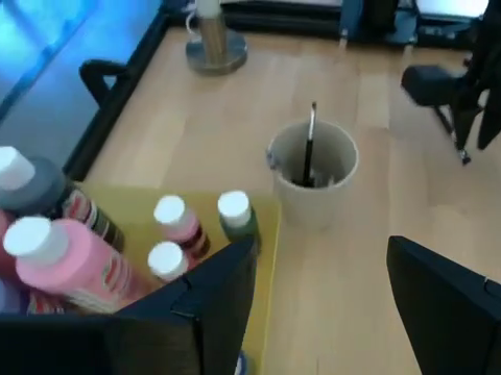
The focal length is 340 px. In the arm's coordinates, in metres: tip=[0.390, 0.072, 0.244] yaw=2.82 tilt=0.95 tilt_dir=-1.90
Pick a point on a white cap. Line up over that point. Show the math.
White cap: at (2, 166)
Going straight down, the gripper lands at: (301, 362)
Offset right in the image: about -0.216 m
Offset up in the image: about 0.105 m
Image right, in the arm's axes = (cos(yaw), sin(yaw)) = (cos(2.82), sin(2.82)) = (-0.949, 0.316)
Image up, in the arm's axes = (-sin(yaw), cos(yaw)) = (-0.316, -0.949)
Move = offset right * image right + offset up * image up = -0.216 * (-0.949, 0.316) + 0.105 * (-0.316, -0.949) = (0.172, -0.168) m
Goal = tip + move = (0.390, 0.072) + (0.172, -0.168) = (0.562, -0.096) m
Length of the move = sqrt(0.172^2 + (-0.168)^2) = 0.240 m
Lined up before the move (within 0.02 m)? 0.240 >= 0.02, so no
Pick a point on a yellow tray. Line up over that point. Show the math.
Yellow tray: at (127, 203)
Going straight down, the gripper lands at: (301, 362)
Offset right in the image: about -0.184 m
Offset up in the image: about 0.146 m
Image right, in the arm's axes = (cos(yaw), sin(yaw)) = (cos(2.82), sin(2.82)) = (-0.949, 0.316)
Image up, in the arm's axes = (-sin(yaw), cos(yaw)) = (-0.316, -0.949)
Move = offset right * image right + offset up * image up = -0.184 * (-0.949, 0.316) + 0.146 * (-0.316, -0.949) = (0.128, -0.197) m
Goal = tip + move = (0.390, 0.072) + (0.128, -0.197) = (0.518, -0.125) m
Length of the move = sqrt(0.128^2 + (-0.197)^2) = 0.235 m
Lined up before the move (within 0.02 m)? 0.235 >= 0.02, so no
